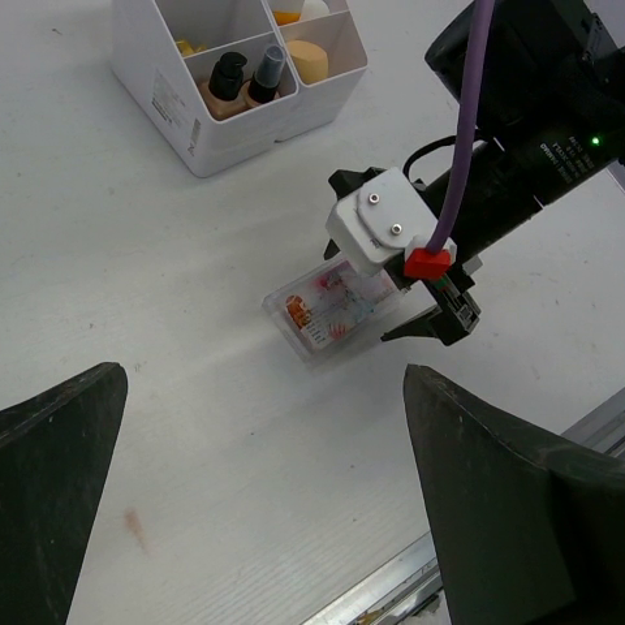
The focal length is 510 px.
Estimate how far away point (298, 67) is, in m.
0.433
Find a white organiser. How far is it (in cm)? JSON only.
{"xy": [162, 78], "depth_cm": 40.2}
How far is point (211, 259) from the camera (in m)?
0.419
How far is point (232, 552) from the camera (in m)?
0.336
